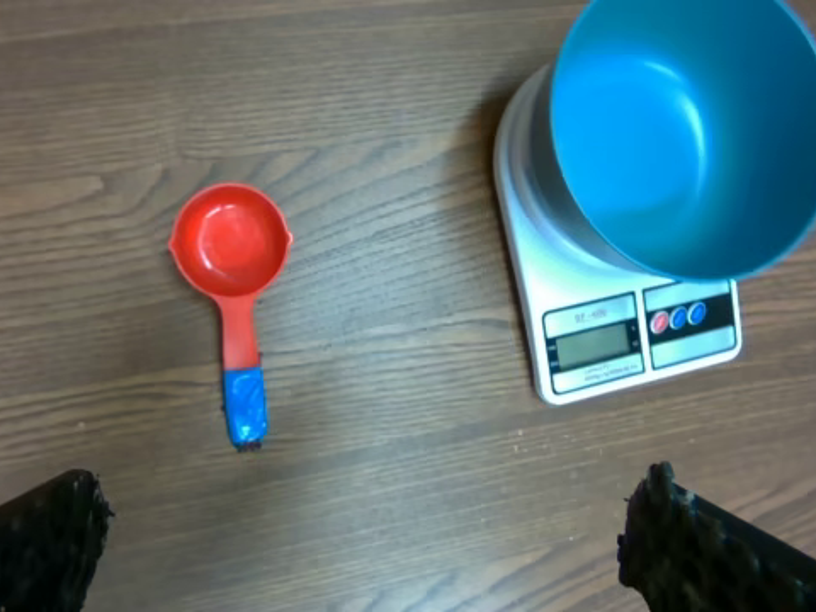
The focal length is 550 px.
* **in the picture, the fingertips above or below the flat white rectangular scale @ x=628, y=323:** below
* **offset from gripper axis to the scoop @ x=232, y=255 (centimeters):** left by 8.3, down by 4.3
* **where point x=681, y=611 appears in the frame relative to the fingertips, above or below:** below
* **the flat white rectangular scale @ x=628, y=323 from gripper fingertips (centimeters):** 31.5
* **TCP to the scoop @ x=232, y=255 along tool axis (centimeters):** 23.3
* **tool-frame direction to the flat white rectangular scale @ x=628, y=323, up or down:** down
